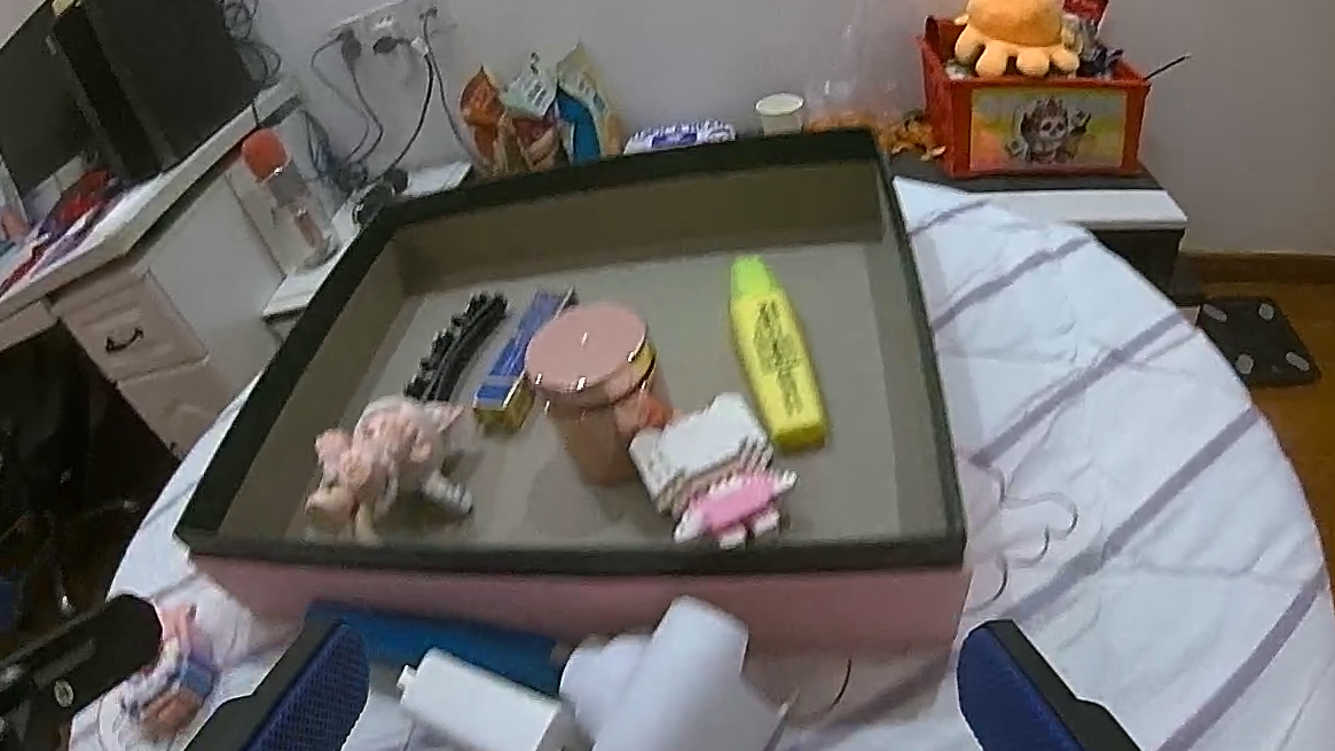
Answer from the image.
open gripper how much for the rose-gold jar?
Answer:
42 millimeters
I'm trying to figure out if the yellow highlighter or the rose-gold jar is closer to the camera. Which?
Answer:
the rose-gold jar
